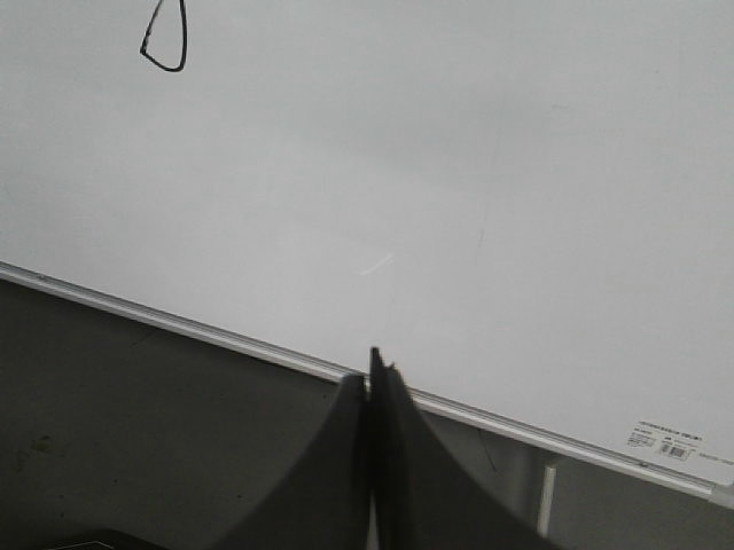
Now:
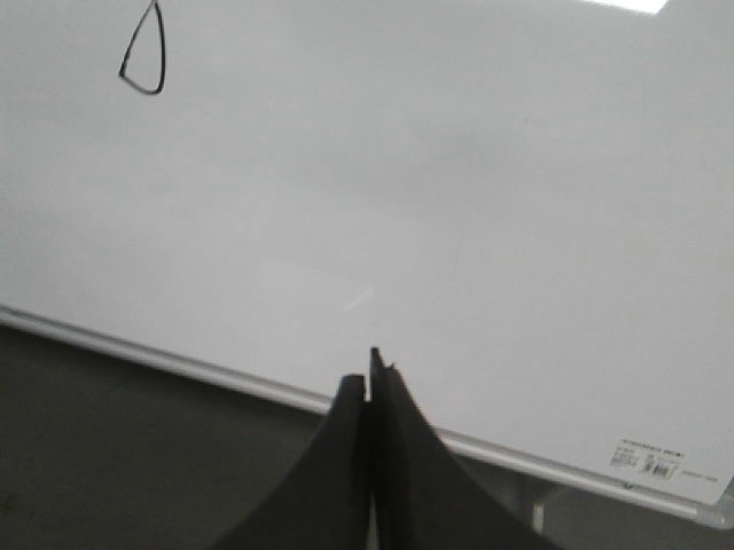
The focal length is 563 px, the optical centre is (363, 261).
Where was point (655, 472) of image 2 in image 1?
[671, 453]
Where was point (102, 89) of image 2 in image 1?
[123, 64]
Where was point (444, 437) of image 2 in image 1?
[458, 410]
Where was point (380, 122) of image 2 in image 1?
[404, 101]
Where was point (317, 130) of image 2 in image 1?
[339, 108]
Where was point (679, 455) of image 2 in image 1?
[697, 438]
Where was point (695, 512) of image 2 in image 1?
[710, 492]
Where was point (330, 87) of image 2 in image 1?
[354, 65]
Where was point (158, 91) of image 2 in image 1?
[180, 68]
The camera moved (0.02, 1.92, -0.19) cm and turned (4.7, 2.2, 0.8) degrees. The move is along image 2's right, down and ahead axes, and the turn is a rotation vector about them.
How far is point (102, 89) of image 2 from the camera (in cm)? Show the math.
Match in image 1: (123, 64)
Lens distortion: small
With the camera's turn undone = (123, 64) rotated by (-4.7, -2.2, -0.8) degrees = (101, 115)
Disparity in y = 115 - 89 = 26 px
Pixels from centre = 115 - 261 = -146 px
Depth = (focal length × move down - pixels from centre × move ahead) / disparity = (563 × 1.92 - (-146) × (-0.19)) / 26 = (1080.96 - 27.74) / 26 = 1053.22 / 26 = 40.5 cm
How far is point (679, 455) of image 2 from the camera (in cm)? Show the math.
Match in image 1: (697, 438)
Lens distortion: small
With the camera's turn undone = (697, 438) rotated by (-4.7, -2.2, -0.8) degrees = (680, 481)
Disparity in y = 481 - 455 = 26 px
Pixels from centre = 481 - 261 = 220 px
Depth = (focal length × move down - pixels from centre × move ahead) / disparity = (563 × 1.92 - 220 × (-0.19)) / 26 = (1080.96 - (-41.8)) / 26 = 1122.76 / 26 = 43.2 cm
